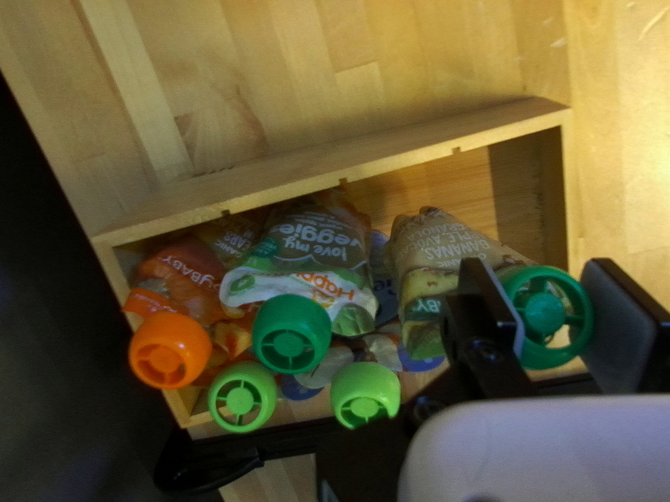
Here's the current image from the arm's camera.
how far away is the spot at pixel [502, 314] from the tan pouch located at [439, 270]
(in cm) Around 9.8 cm.
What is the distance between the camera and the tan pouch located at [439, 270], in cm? 22.0 cm, roughly.
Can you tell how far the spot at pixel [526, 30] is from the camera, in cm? I'd say 29.5 cm.
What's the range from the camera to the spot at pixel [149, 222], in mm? Roughly 245 mm.
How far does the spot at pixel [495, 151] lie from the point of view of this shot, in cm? That's 31.6 cm.
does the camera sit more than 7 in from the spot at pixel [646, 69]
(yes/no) yes
